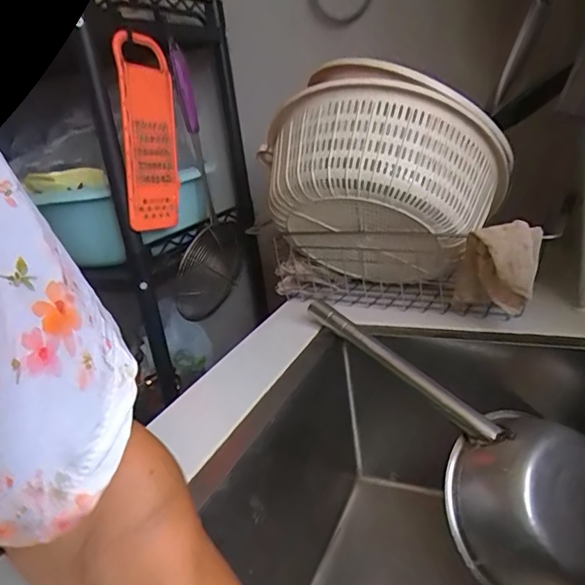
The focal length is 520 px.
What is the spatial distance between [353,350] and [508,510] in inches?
10.79

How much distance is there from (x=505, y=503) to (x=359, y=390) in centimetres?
26.6

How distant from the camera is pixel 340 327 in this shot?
2.003 ft

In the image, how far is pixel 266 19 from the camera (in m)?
0.862

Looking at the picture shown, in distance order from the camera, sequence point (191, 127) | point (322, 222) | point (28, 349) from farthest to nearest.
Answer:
point (191, 127)
point (322, 222)
point (28, 349)

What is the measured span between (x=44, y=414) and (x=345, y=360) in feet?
1.520

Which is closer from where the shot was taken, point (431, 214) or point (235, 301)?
point (431, 214)

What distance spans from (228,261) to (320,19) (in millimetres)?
416

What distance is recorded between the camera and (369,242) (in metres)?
0.647

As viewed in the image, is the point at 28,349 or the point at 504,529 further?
the point at 504,529

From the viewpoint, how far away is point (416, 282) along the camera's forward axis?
26.53 inches

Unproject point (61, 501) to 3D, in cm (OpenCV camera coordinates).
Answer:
(-9.3, 8.4, 21.1)

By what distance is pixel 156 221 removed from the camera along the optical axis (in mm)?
726

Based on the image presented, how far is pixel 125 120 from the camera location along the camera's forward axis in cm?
67.5

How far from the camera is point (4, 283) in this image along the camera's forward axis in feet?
0.602

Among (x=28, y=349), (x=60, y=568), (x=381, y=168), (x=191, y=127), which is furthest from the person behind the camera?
(x=191, y=127)

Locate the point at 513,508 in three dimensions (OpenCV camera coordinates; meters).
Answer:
(0.193, 0.188, 0.455)

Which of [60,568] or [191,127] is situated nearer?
[60,568]

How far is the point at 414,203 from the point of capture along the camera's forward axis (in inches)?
22.19

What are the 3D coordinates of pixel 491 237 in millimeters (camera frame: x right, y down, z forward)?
(211, -58, 554)

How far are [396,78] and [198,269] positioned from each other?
0.415m

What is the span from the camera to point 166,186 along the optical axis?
0.723m

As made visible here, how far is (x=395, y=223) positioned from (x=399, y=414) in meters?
0.249
